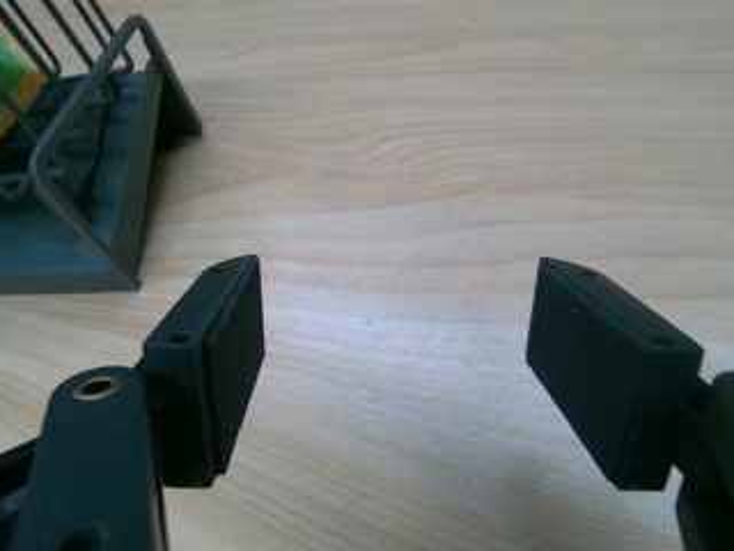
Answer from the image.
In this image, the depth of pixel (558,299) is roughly 9.3 centimetres.
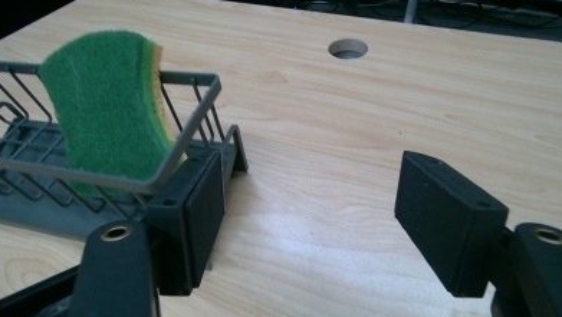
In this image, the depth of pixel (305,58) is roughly 39.6 centimetres.
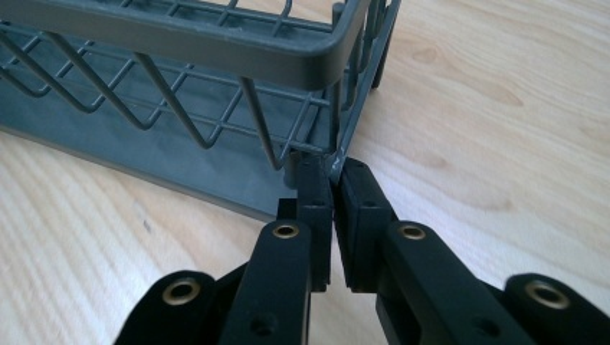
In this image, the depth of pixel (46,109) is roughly 16.9 centimetres.
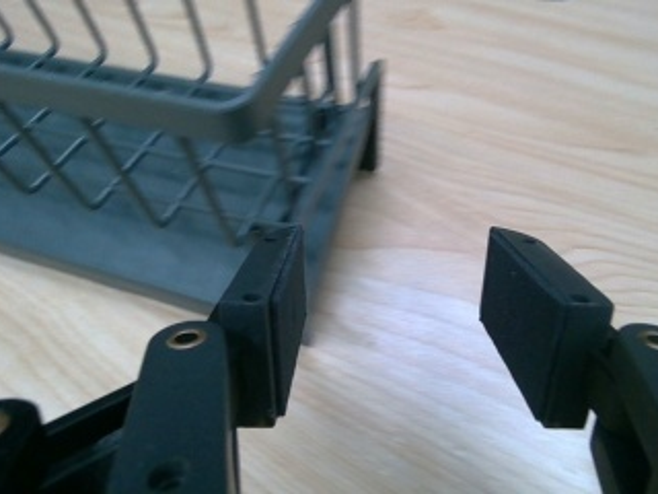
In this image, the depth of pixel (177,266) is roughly 17.1 centimetres.
